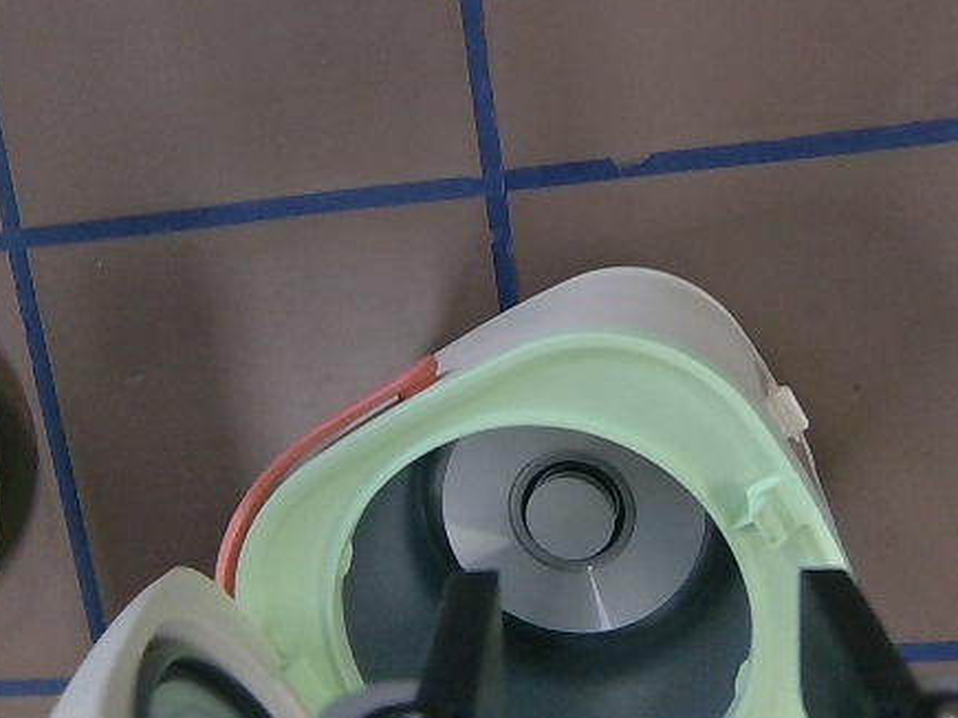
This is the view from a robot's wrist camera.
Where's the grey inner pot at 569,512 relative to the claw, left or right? Left
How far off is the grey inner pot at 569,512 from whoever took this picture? 0.423 m
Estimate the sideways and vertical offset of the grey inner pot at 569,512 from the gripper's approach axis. Left by 0.015 m and down by 0.072 m
